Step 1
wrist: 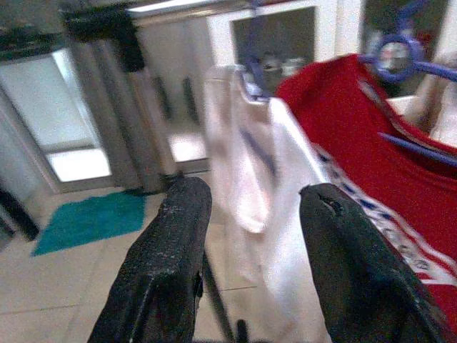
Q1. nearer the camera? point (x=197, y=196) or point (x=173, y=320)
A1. Point (x=173, y=320).

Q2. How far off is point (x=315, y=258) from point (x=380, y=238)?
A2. 0.024 meters.

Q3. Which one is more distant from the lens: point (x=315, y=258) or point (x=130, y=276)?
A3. Point (x=315, y=258).

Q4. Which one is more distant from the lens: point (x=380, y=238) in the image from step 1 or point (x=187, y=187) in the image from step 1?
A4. Point (x=187, y=187) in the image from step 1.

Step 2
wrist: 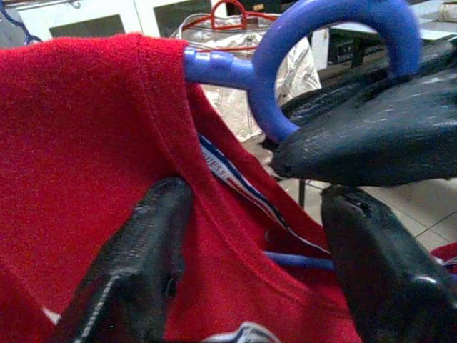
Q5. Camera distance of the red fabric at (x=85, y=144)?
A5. 0.091 meters.

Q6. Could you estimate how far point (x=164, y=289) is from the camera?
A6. 0.070 meters.

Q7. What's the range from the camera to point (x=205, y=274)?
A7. 0.115 meters.

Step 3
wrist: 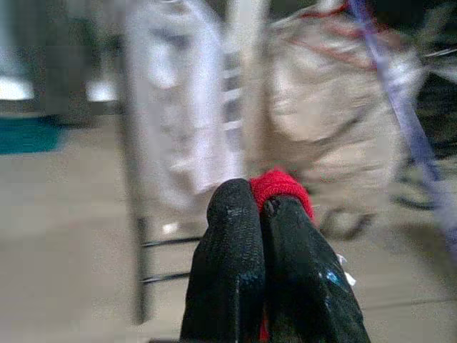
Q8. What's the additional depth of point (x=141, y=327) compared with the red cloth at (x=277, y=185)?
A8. 0.735 meters.

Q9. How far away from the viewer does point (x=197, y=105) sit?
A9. 0.575 meters.

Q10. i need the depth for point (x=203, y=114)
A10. 0.583 meters.

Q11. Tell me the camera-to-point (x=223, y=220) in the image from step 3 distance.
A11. 0.069 meters.

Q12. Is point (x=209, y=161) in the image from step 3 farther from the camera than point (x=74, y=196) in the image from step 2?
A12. Yes.

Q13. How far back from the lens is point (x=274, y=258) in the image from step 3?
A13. 0.065 meters.

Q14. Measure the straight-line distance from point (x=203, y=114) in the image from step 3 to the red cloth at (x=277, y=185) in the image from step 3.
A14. 0.524 meters.

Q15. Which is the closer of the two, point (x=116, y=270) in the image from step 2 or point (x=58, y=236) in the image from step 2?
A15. Point (x=116, y=270) in the image from step 2.

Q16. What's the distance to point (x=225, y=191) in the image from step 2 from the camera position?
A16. 0.115 meters.

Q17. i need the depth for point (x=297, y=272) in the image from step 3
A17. 0.060 meters.

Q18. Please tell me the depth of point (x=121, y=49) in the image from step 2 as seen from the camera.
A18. 0.077 meters.

